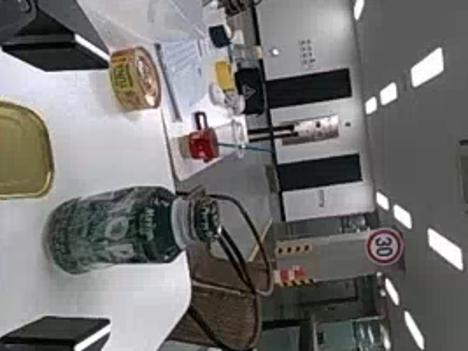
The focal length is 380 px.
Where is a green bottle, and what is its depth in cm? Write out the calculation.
Pixel: (132, 225)
Edges: (46, 237), (218, 216)
Span in pixels = sqrt((218 - 46)^2 + (237 - 216)^2) = 173 px
Actual span ≈ 13.7 cm
Depth = focal length * actual span / span in pixels = 380 * 13.7 / 173 = 30.1 cm
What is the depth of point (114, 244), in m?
0.292
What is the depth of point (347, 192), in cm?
958.2
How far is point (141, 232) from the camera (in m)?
0.292
